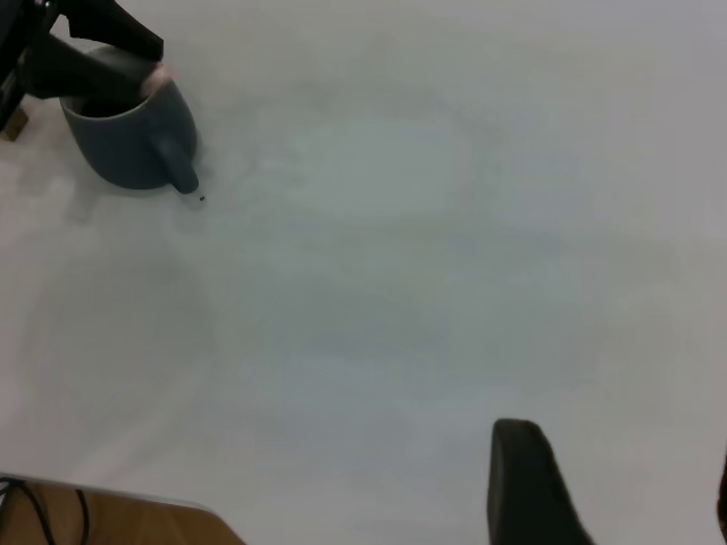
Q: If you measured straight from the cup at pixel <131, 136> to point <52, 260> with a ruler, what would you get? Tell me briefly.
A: The direct distance between the cup at pixel <131, 136> and point <52, 260> works out to 12.4 centimeters.
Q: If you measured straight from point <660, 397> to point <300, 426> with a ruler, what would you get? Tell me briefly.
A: The direct distance between point <660, 397> and point <300, 426> works out to 25.6 centimeters.
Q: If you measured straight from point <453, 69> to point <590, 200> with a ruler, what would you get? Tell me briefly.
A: The direct distance between point <453, 69> and point <590, 200> works out to 18.7 centimeters.
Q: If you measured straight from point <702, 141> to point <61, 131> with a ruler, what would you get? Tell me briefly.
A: The direct distance between point <702, 141> and point <61, 131> works out to 57.3 centimeters.
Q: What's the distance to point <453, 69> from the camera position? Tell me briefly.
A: The range from the camera to point <453, 69> is 66.1 centimeters.
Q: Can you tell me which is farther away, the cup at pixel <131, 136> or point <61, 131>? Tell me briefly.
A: For the cup at pixel <131, 136> versus point <61, 131>, the deeper object is point <61, 131>.
